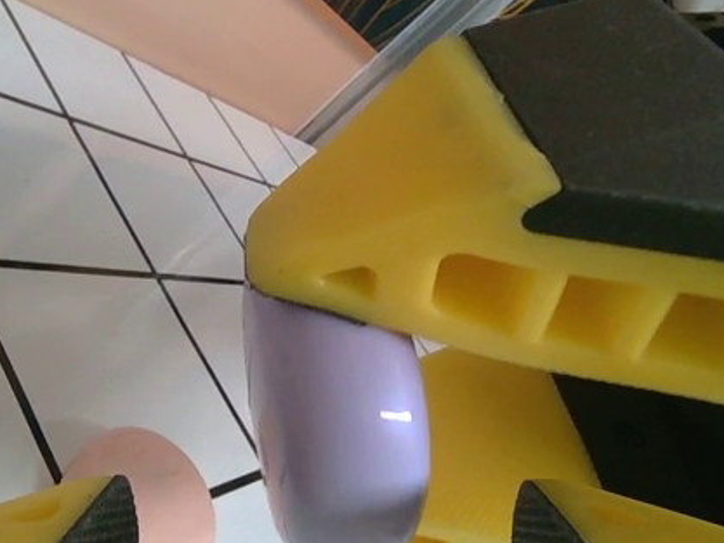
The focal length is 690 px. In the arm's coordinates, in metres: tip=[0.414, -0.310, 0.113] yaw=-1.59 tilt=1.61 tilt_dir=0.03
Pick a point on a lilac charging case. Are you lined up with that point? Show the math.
Lilac charging case: pixel (335, 432)
Going straight down, the gripper lands at: (324, 510)
Offset right in the image ≈ -0.011 m
Offset up in the image ≈ -0.004 m
Image right, in the arm's axes = (cos(yaw), sin(yaw)) = (cos(-1.59), sin(-1.59)) = (-0.019, -1.000)
Image up, in the arm's axes = (-sin(yaw), cos(yaw)) = (1.000, -0.019)
Move = offset right × image right + offset up × image up = -0.011 × (-0.019, -1.000) + (-0.004) × (1.000, -0.019) = (-0.004, 0.011) m
Goal = tip + move = (0.414, -0.310) + (-0.004, 0.011) = (0.410, -0.299) m
Distance to move = √((-0.004)² + 0.011²) = 0.012 m
Lined up (within 0.02 m)? 0.012 < 0.02, so yes
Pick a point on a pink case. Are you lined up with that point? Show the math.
Pink case: pixel (155, 509)
Going straight down, the gripper lands at: (324, 510)
Offset right in the image ≈ 0.019 m, ignoring height (the point only appears left of the landing spot because of the viewpoint)
Offset up in the image ≈ 0.075 m
Image right, in the arm's axes = (cos(yaw), sin(yaw)) = (cos(-1.59), sin(-1.59)) = (-0.019, -1.000)
Image up, in the arm's axes = (-sin(yaw), cos(yaw)) = (1.000, -0.019)
Move = offset right × image right + offset up × image up = 0.019 × (-0.019, -1.000) + 0.075 × (1.000, -0.019) = (0.075, -0.020) m
Goal = tip + move = (0.414, -0.310) + (0.075, -0.020) = (0.489, -0.330) m
Distance to move = √(0.075² + (-0.020)²) = 0.078 m
Lined up (within 0.02 m)? 0.078 ≥ 0.02, so no
